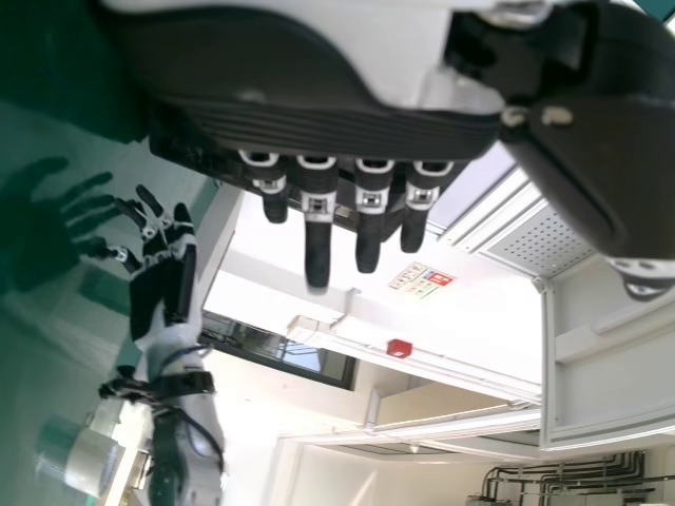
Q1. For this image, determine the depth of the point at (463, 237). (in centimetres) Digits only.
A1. 85.4

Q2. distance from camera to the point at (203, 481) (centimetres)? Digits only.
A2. 26.3

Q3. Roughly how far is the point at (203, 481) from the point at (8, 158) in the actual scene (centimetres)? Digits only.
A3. 24.9

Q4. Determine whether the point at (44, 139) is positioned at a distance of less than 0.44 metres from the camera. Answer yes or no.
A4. Yes

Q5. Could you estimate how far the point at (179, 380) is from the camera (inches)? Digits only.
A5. 11.7

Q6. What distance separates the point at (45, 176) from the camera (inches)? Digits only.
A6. 7.8

